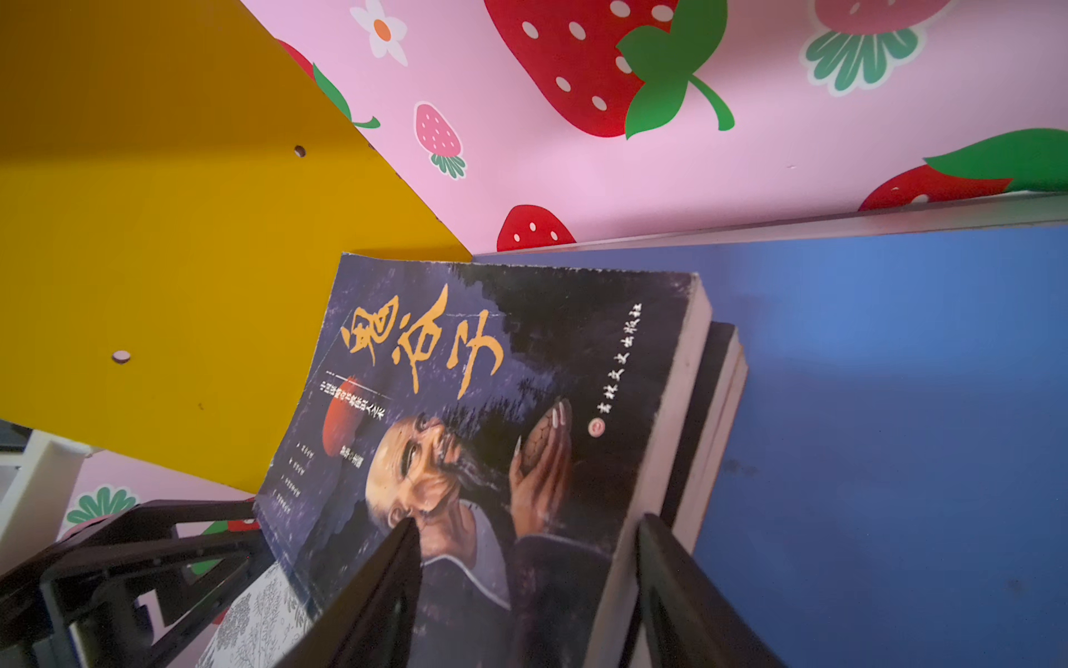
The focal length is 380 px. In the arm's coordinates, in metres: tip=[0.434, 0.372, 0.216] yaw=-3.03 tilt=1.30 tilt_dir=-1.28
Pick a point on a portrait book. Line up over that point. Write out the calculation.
Portrait book: at (491, 416)
Where the gripper would land: (531, 544)
Offset right in the picture ≈ -0.009 m
Offset up in the picture ≈ 0.035 m
Picture right, in the arm's axes = (cos(yaw), sin(yaw)) = (cos(-3.03), sin(-3.03)) = (-0.994, -0.111)
Picture up, in the arm's axes = (-sin(yaw), cos(yaw)) = (0.111, -0.994)
Move = offset right * picture right + offset up * picture up = -0.009 * (-0.994, -0.111) + 0.035 * (0.111, -0.994) = (0.013, -0.034) m
Target = tip + move = (0.434, 0.372) + (0.013, -0.034) = (0.447, 0.338) m
Length of the move = sqrt(0.013^2 + (-0.034)^2) = 0.036 m
Lined up already (within 0.02 m)? 0.036 >= 0.02, so no
